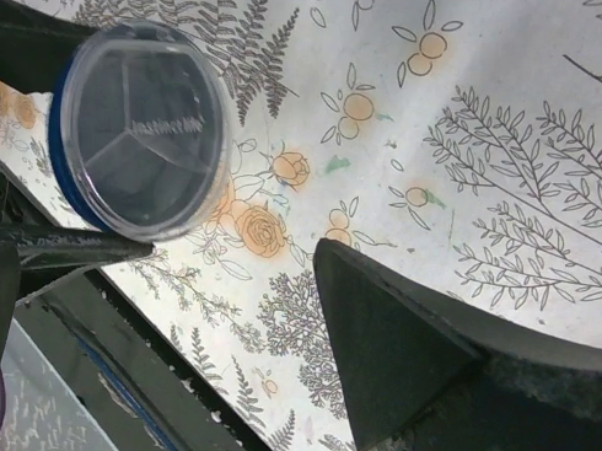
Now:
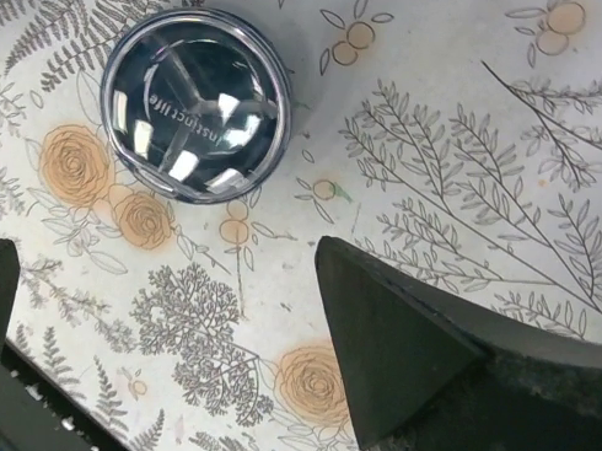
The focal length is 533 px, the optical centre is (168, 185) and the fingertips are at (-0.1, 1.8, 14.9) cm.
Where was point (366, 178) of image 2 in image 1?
[457, 184]
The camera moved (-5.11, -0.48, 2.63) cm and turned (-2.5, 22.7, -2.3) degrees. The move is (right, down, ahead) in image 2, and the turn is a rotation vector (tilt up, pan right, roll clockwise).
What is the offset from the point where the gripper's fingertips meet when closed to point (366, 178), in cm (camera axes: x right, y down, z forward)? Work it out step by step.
In image 1: (457, 184)
Lens distortion: small
Without the rotation = (457, 184) rotated by (2.5, -22.7, 2.3) degrees = (222, 168)
Shift in x = 222 − 366 = -144 px
Pixels from centre = 222 − 168 = 54 px
Depth = (focal length × move right − pixels from centre × move ahead) / shift = (533 × (-5.11) − 54 × 2.63) / (-144) = (-2723.63 − 142.02) / (-144) = -2865.65 / (-144) = 19.9 cm
Right of the camera = (x − centre x) × depth / focal length = (366 − 168) × 19.9 / 533 = 7.4 cm
Down from the camera = (y − centre y) × depth / focal length = (178 − 185) × 19.9 / 533 = -0.3 cm
From the fingertips = (right, down, depth) − fingertips = (7.4, -0.3, 19.9) − (-0.1, 1.8, 14.9) = (7.5, -2.1, 5.0) cm
Would closing now pinch that exact spot? no
